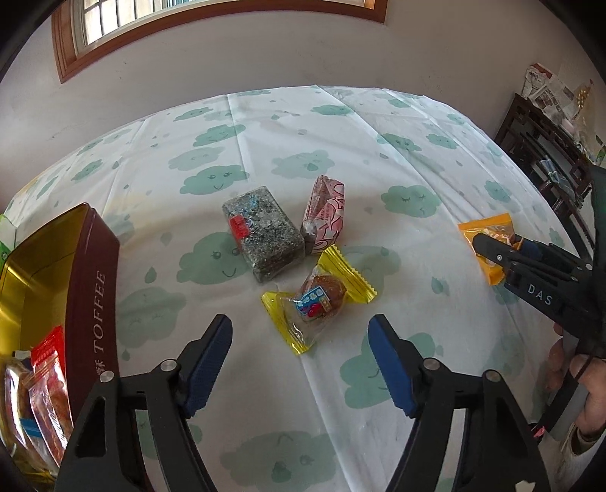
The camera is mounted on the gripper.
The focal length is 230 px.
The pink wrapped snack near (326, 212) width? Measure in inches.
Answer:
1.0
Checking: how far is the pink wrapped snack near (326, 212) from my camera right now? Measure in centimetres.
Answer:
14.6
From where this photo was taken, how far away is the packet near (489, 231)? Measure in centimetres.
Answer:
15.9
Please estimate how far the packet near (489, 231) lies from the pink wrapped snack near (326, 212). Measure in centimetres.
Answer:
15.4
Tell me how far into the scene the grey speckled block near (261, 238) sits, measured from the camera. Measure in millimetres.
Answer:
139
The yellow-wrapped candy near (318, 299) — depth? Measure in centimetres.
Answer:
12.4
